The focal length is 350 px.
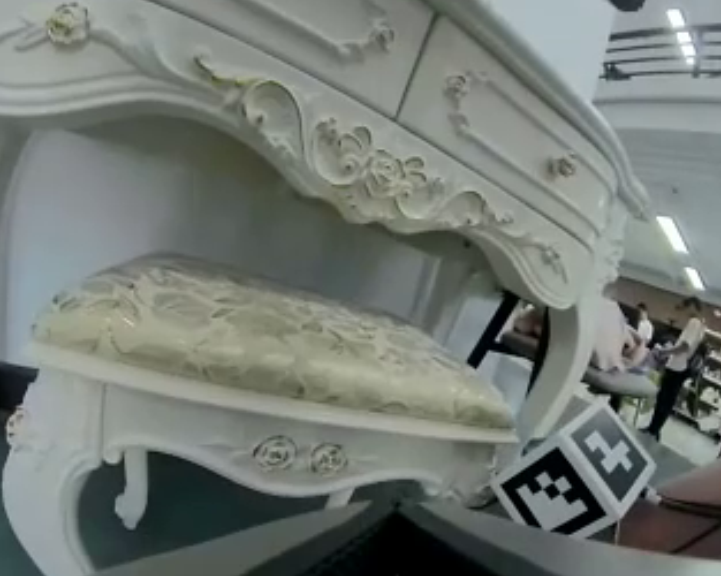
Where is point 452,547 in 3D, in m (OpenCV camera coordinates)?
(0.021, 0.062, 0.067)

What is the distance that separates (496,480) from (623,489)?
83 mm

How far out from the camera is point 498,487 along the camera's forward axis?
0.198 m

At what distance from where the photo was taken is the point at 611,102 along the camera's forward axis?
275.7 cm

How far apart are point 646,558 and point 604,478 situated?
148mm

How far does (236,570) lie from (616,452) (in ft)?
0.762

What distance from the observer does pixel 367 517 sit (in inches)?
3.41

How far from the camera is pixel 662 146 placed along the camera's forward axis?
2634 millimetres

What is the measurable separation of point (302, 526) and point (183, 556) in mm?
32

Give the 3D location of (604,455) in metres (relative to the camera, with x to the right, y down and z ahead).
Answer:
(0.155, 0.103, 0.174)

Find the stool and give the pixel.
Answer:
(266, 346)

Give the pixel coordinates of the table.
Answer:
(236, 24)

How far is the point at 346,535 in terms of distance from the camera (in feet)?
0.250

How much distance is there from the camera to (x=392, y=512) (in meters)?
0.088

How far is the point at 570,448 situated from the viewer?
0.174 metres

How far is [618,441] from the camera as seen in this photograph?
0.607 ft
